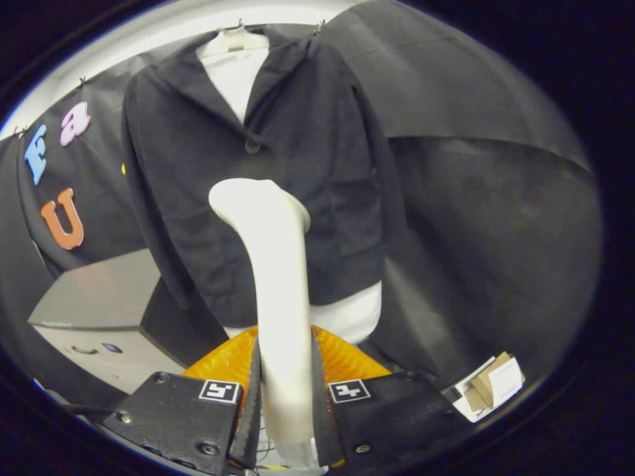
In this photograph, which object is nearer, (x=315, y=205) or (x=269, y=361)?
(x=269, y=361)

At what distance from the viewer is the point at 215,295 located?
290 mm

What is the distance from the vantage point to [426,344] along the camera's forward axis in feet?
2.000

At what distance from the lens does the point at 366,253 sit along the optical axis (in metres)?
0.331

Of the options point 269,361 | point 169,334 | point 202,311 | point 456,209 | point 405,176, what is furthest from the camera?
point 405,176

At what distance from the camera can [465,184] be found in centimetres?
43.3

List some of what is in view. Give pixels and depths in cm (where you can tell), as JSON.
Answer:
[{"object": "white garment steamer", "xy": [278, 277], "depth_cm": 12.7}, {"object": "dark jacket", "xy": [284, 172], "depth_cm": 26.4}, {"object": "white mannequin torso", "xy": [233, 73]}]

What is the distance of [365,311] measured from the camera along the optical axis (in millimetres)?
347

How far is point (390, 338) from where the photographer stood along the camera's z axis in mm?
773

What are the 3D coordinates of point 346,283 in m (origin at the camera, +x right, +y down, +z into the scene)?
(0.047, 0.080, 0.324)

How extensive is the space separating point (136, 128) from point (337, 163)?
1.027 feet

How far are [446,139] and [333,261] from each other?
0.471 meters

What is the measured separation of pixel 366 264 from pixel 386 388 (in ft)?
0.919

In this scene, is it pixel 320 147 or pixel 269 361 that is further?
pixel 320 147

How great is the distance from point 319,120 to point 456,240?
0.507m

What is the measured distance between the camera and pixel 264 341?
0.351 ft

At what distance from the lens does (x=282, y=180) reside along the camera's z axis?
266 mm

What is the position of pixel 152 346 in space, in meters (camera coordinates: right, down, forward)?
(-0.243, 0.192, 0.206)
